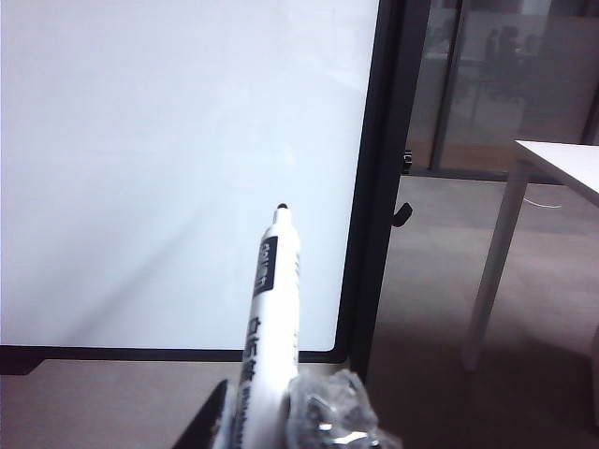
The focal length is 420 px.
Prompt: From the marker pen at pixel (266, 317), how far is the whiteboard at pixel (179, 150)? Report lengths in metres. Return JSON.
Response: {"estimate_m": 0.300}

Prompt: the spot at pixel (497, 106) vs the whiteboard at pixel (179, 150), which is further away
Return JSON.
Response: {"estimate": "spot at pixel (497, 106)"}

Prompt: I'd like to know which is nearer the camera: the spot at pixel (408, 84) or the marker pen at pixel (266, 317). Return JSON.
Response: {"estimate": "marker pen at pixel (266, 317)"}

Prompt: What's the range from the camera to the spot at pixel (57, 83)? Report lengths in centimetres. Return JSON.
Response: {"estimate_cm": 35.1}

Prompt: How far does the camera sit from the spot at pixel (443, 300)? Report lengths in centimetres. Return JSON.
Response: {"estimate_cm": 170.8}

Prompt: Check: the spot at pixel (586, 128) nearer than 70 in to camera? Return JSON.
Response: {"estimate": false}

